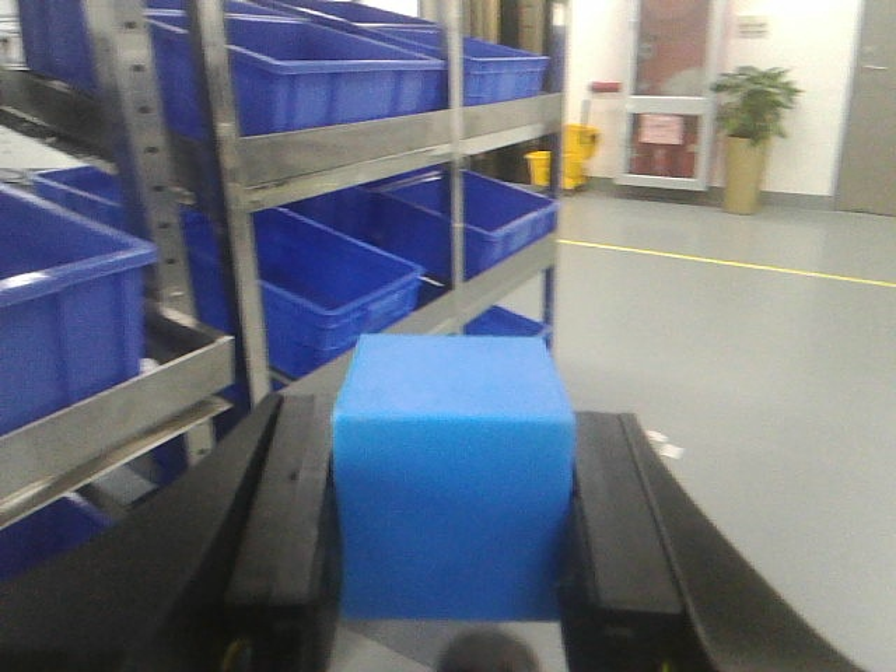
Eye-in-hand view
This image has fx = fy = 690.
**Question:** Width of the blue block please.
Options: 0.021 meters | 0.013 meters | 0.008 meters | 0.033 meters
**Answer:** 0.033 meters

